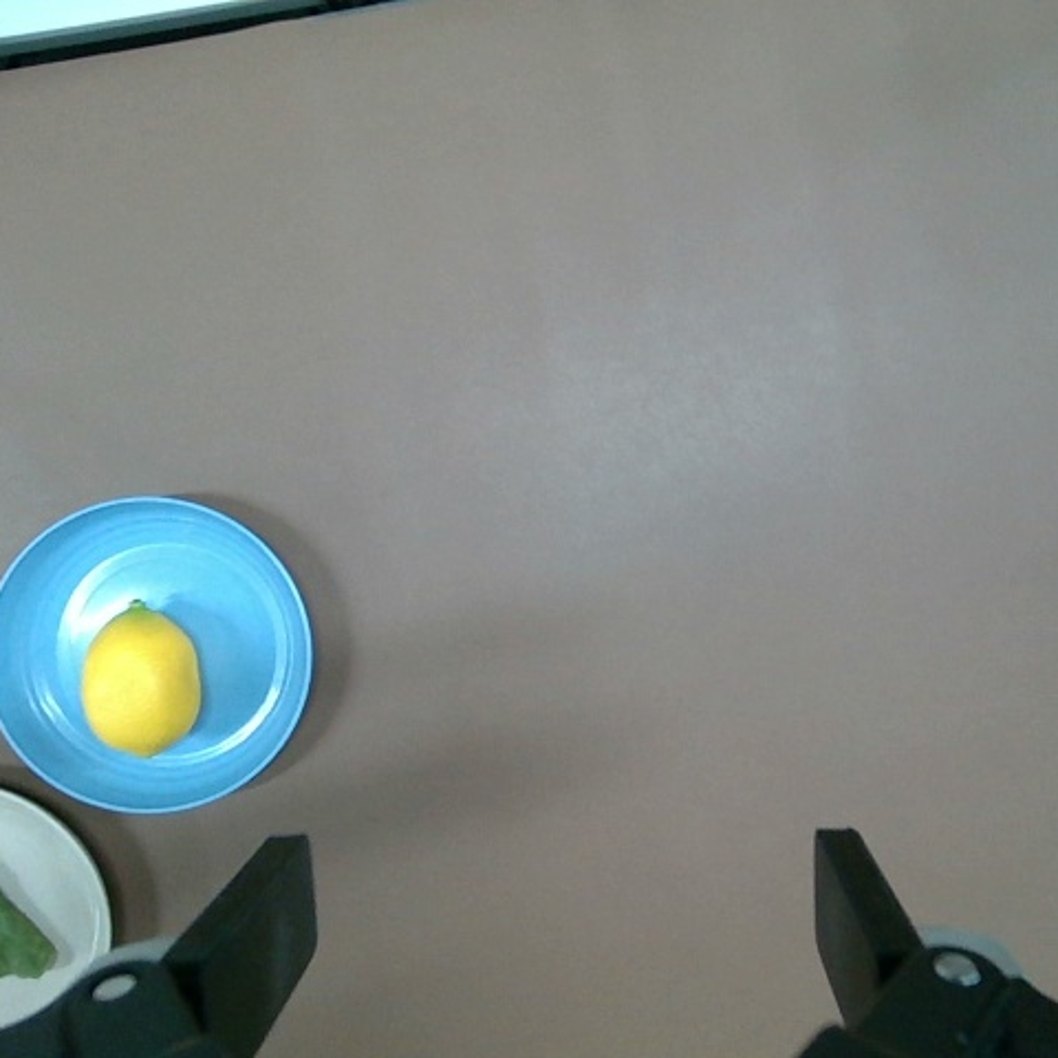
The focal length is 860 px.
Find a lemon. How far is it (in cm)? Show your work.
Pixel: (139, 688)
Opposite edges: (95, 639), (187, 731)
Span in pixels = √((187 − 95)² + (731 − 639)²) = 130 px
Actual span ≈ 7.5 cm
Depth = focal length × actual span / span in pixels = 860 × 7.5 / 130 = 49.6 cm
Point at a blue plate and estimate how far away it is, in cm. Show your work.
Pixel: (179, 556)
Opposite edges: (147, 497), (147, 812)
Span in pixels = 812 − 497 = 315 px
Actual span ≈ 19.8 cm
Depth = focal length × actual span / span in pixels = 860 × 19.8 / 315 = 54.1 cm
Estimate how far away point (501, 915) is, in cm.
57.5
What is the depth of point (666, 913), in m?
0.58
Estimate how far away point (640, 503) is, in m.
0.57
